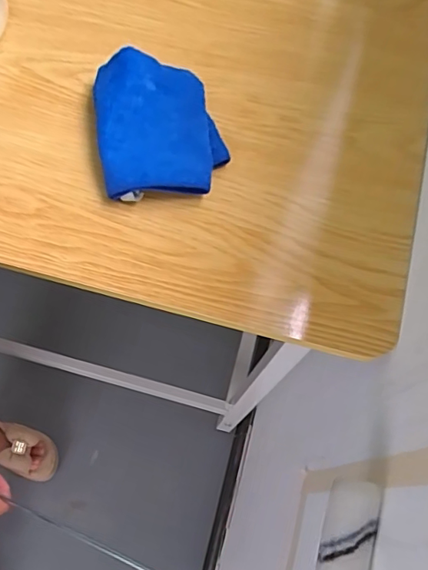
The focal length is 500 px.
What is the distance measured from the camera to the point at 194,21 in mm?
601

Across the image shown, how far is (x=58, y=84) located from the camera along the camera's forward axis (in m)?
0.55

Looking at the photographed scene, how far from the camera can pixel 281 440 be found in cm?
100.1

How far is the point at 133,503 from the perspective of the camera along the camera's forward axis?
104.8 centimetres

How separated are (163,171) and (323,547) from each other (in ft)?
1.14

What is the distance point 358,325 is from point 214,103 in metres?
0.27

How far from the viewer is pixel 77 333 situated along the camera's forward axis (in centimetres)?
114.9

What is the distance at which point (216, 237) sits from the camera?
1.598ft

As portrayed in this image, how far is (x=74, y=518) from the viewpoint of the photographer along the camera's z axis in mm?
1002

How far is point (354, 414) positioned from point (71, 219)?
26.90 inches

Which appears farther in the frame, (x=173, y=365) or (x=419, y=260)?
(x=173, y=365)

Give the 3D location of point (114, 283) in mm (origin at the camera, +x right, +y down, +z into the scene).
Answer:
(-95, 1, 455)

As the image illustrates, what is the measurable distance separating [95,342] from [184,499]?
413 mm

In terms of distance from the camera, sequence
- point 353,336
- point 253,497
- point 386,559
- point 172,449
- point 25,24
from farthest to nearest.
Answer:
point 172,449 > point 253,497 > point 25,24 > point 353,336 > point 386,559

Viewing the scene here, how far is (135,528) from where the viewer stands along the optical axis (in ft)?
3.34

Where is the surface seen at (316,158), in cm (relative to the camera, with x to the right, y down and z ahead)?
(9.5, -11.8, 53.8)

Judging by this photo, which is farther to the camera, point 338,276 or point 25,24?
point 25,24

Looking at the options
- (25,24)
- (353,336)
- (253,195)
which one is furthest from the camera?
(25,24)

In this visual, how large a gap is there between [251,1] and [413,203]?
0.29 m

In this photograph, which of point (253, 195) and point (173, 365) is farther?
point (173, 365)

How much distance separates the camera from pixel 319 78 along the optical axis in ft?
1.92

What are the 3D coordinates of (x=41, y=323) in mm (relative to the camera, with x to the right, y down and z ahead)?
(-416, 96, 1143)

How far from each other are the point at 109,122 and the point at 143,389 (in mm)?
602
